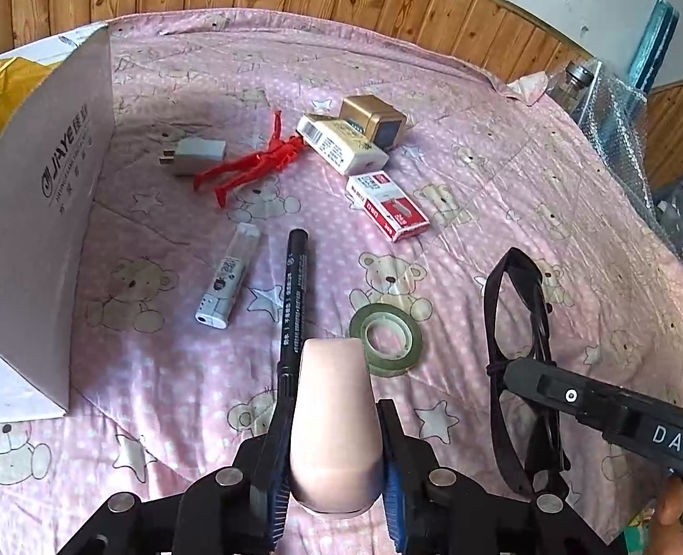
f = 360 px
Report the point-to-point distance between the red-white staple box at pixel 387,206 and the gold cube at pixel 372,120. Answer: About 0.105 meters.
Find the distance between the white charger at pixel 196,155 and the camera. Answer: About 0.270 meters.
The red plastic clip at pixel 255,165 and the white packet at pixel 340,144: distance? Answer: About 0.076 meters.
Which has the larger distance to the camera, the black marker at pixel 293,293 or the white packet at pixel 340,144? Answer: The white packet.
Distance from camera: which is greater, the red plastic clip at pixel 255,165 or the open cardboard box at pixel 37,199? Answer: The red plastic clip.
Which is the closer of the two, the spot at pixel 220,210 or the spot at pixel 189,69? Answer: The spot at pixel 220,210.
